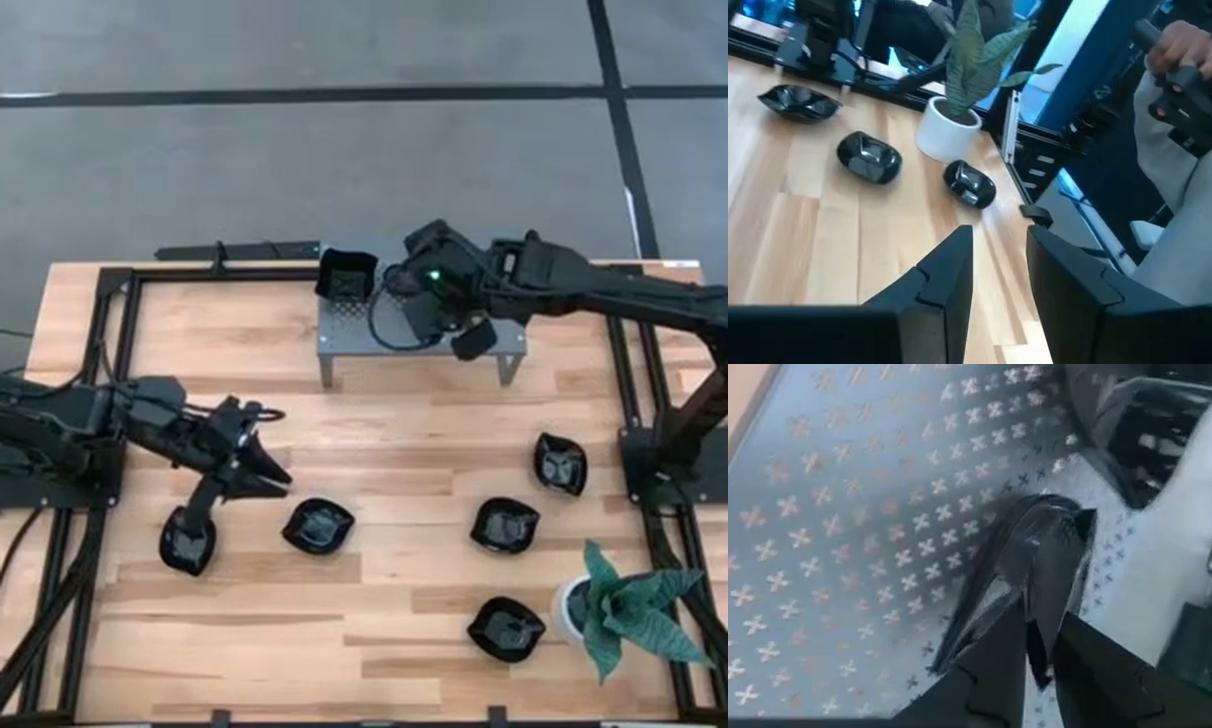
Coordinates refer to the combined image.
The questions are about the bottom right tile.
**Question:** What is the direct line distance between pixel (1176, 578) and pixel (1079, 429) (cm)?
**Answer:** About 246.4 centimeters.

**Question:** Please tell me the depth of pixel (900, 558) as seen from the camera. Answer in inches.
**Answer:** I'd say 7.0 inches.

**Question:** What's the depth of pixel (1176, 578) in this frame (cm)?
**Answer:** I'd say 241.0 centimeters.

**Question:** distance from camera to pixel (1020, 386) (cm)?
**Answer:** Maybe 19.3 centimeters.

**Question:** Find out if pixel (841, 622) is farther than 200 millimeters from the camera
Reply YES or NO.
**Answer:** NO

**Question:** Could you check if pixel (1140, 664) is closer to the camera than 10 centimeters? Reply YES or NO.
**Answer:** YES

